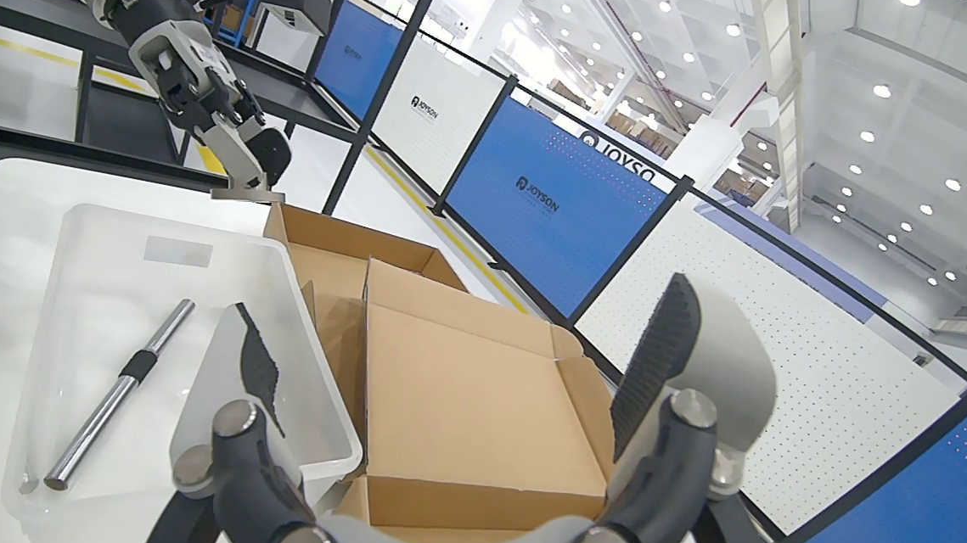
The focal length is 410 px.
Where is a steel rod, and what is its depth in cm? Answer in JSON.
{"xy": [115, 400], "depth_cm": 31.4}
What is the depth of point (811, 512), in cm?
155.4
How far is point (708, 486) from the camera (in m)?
0.066
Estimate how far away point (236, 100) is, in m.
0.338
